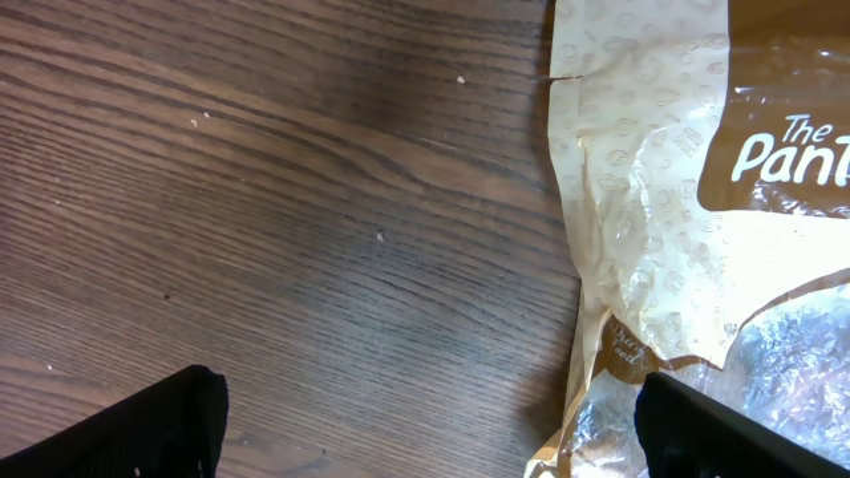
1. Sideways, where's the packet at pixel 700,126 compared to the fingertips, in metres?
It comes to 0.073 m to the right.
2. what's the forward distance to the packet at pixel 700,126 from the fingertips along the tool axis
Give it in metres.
Close to 0.044 m.
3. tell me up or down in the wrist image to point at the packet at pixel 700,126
The gripper should go up.
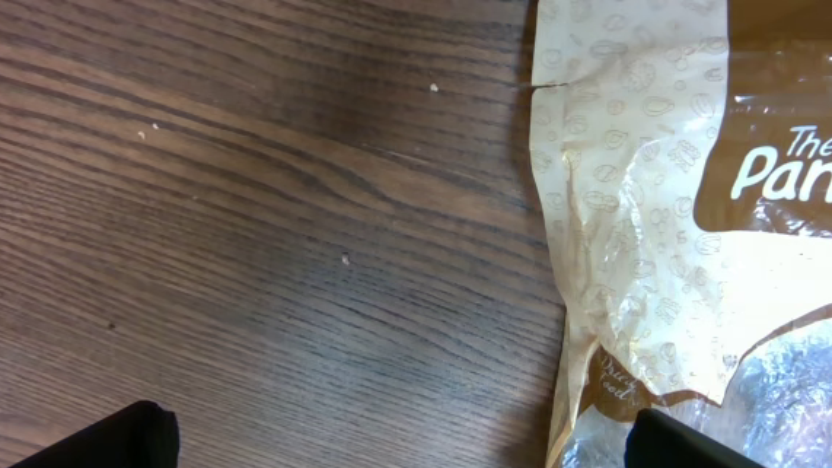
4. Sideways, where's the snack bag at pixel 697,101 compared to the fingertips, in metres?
It comes to 0.072 m to the right.
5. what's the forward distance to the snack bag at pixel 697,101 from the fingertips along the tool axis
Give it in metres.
Close to 0.046 m.
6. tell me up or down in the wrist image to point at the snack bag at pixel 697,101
The gripper should go up.
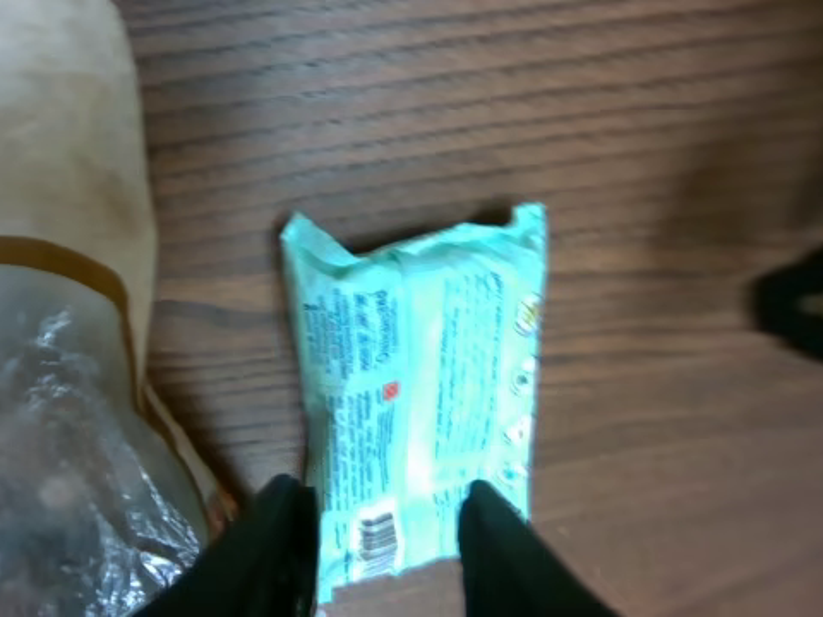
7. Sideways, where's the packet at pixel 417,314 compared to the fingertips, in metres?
It comes to 0.010 m to the right.
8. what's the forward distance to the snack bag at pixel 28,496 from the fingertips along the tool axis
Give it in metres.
Close to 0.024 m.
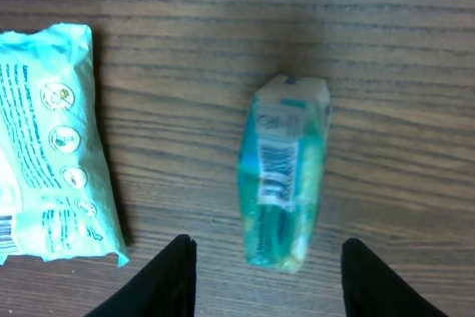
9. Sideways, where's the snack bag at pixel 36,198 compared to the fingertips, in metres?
It comes to 0.123 m to the left.
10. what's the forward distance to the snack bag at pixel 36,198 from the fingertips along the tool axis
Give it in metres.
Close to 0.062 m.
